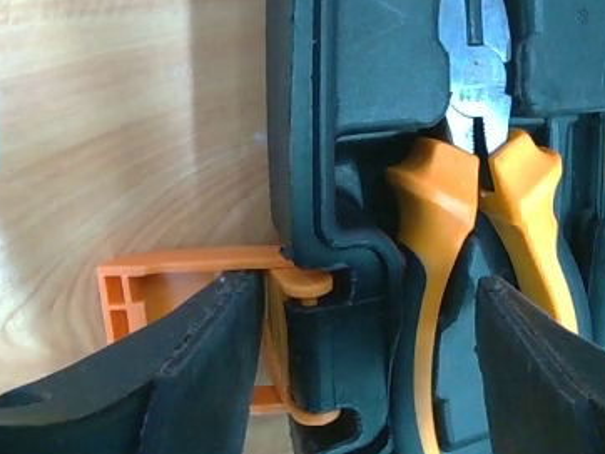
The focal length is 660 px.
Q1. When you look at this photo, can you tell me which of the two, pixel <256, 77> or pixel <415, 25>, is positioned farther away from the camera that took it?
(1) pixel <415, 25>
(2) pixel <256, 77>
A1. (2)

Q2. From the camera, how far is pixel <117, 90>?
(1) 137 millimeters
(2) 75 millimeters
A2. (1)

Q3. What distance separates pixel <313, 171> from the camera?
(1) 122 millimeters
(2) 268 millimeters
A3. (1)

Q4. how far apart pixel <313, 171> and pixel <415, 25>
(1) 20 millimeters
(2) 11 millimeters
(3) 35 millimeters
(4) 6 millimeters
A4. (3)

Q5. What distance is pixel <109, 264> from the camera at?
(1) 284 millimeters
(2) 140 millimeters
A5. (2)

Q6. Tell me the distance from the viewpoint to pixel <472, 279>.
(1) 85 millimeters
(2) 380 millimeters
(3) 140 millimeters
(4) 231 millimeters
A6. (3)

Q7. distance from pixel <117, 90> to pixel <109, 264>?
(1) 121 millimeters
(2) 222 millimeters
(3) 36 millimeters
(4) 66 millimeters
A7. (3)

Q8. How far is pixel <554, 35> from where the picture was taken?
(1) 183 millimeters
(2) 92 millimeters
(3) 130 millimeters
(4) 66 millimeters
A8. (3)

